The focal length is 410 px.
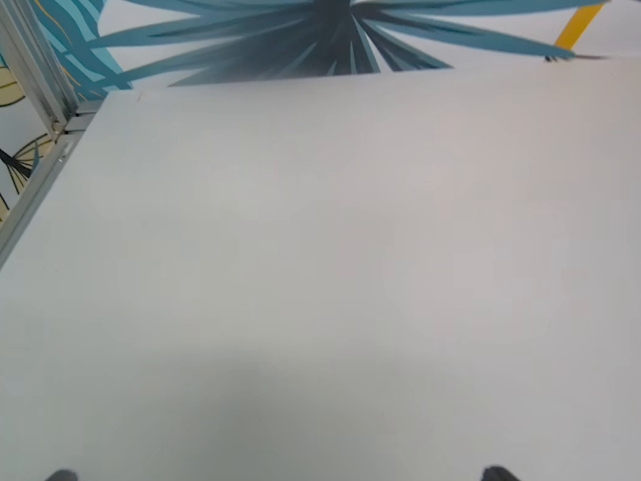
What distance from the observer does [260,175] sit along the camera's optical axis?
321 mm

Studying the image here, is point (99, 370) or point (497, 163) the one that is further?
point (497, 163)

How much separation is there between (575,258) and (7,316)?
354 millimetres

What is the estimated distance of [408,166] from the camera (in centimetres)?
32.0

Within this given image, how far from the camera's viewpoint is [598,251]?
10.35 inches

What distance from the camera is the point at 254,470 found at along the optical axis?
0.614 feet

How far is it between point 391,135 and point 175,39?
0.232 m

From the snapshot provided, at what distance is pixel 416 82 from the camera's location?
391mm

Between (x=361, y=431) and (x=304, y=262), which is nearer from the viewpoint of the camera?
(x=361, y=431)

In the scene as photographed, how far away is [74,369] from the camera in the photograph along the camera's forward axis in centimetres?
22.0

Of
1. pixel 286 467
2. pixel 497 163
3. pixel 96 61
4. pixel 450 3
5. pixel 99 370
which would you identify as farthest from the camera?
pixel 96 61

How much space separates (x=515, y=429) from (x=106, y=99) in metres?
0.428

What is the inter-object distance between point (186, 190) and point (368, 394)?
0.199 m

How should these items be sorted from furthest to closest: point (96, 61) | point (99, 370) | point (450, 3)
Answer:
1. point (96, 61)
2. point (450, 3)
3. point (99, 370)

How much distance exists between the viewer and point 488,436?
197mm

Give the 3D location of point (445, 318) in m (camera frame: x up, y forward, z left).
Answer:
(-0.041, 0.236, -0.068)

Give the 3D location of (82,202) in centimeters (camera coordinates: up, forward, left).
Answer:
(2.8, 30.8, 19.0)

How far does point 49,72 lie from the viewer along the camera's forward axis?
40.4 cm

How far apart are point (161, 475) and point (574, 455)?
7.39 inches

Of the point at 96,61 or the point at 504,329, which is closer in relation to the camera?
the point at 504,329

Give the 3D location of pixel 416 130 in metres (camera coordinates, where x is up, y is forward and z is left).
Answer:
(0.083, 0.346, -0.075)

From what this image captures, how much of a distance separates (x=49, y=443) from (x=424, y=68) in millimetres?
420

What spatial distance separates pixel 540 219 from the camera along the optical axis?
0.281m
